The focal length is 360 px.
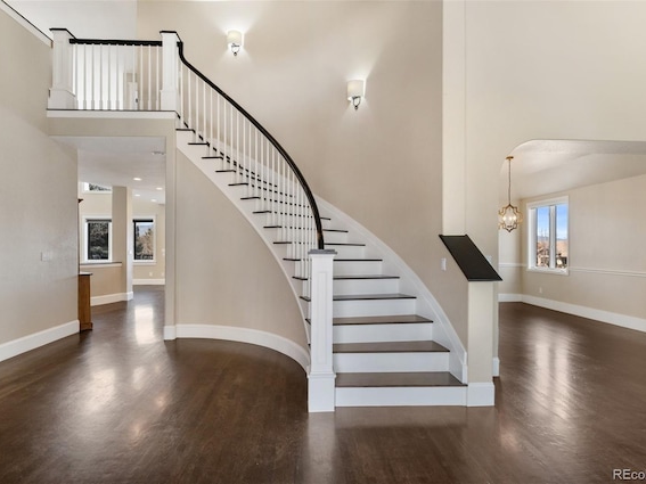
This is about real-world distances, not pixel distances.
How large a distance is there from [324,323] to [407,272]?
152 cm

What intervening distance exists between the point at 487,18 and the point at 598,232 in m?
5.14

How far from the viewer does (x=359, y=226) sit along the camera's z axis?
498cm

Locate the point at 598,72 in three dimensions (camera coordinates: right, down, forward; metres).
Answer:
(2.68, -1.65, 3.54)

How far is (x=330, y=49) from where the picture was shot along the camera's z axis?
5352 mm

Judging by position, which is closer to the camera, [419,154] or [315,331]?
[315,331]

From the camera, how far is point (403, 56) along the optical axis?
401 centimetres

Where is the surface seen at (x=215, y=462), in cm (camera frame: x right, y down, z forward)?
(-64, 133, 218)

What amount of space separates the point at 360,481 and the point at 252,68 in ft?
19.3

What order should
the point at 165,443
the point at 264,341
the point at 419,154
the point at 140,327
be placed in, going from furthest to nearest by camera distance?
the point at 140,327
the point at 264,341
the point at 419,154
the point at 165,443

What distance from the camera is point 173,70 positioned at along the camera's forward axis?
16.2 feet

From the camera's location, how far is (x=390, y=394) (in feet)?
9.67

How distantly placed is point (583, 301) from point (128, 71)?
939 centimetres

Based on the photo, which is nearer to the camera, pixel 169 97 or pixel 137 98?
pixel 169 97

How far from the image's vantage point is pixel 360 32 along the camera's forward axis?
491 centimetres

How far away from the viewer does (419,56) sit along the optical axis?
12.1 ft

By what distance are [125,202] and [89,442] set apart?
6.87 m

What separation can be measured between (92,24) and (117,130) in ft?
11.3

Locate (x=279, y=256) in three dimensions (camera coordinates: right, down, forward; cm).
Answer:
(-51, 18, 430)

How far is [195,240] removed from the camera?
499 cm

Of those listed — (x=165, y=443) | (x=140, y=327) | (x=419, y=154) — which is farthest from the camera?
(x=140, y=327)

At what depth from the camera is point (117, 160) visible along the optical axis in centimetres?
601

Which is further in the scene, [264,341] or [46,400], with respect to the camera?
[264,341]
